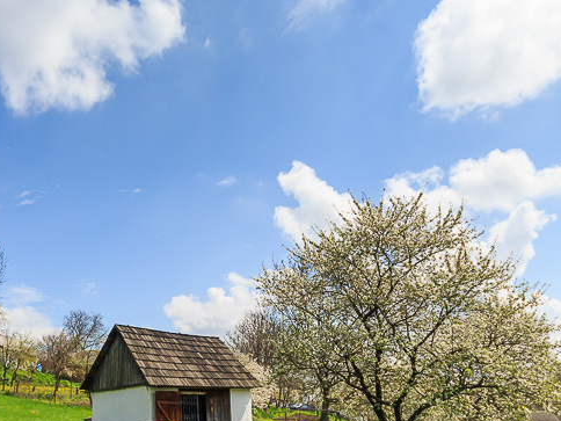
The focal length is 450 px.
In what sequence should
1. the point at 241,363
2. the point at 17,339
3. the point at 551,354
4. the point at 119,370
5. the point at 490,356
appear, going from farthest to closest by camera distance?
the point at 17,339
the point at 241,363
the point at 119,370
the point at 551,354
the point at 490,356

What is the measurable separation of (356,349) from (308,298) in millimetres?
2605

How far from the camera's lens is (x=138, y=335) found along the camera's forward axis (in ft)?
74.4

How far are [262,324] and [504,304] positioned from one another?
4738 cm

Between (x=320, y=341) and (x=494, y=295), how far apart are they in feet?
17.2

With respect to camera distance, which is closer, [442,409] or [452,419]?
[442,409]

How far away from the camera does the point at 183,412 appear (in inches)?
839

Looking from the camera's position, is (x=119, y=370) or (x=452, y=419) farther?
(x=119, y=370)

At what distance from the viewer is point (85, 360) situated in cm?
5251

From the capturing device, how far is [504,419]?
15410mm

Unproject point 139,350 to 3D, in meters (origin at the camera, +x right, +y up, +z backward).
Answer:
(-7.29, -7.37, -21.33)

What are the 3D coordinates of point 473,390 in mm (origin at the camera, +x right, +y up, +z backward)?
(5092, -5111, -12970)

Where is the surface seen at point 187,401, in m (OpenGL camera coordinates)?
(-4.91, -10.15, -21.72)

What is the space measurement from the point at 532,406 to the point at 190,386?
1396 centimetres

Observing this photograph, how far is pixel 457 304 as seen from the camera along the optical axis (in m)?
13.8

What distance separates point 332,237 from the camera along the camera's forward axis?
49.8 feet

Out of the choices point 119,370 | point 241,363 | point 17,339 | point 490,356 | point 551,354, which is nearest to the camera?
point 490,356

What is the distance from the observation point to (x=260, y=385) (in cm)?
2225

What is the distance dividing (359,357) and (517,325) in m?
4.73

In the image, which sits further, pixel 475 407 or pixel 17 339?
pixel 17 339

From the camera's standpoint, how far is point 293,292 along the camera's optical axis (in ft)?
49.5

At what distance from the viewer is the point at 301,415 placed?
152 feet

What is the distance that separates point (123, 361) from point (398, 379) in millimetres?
14287
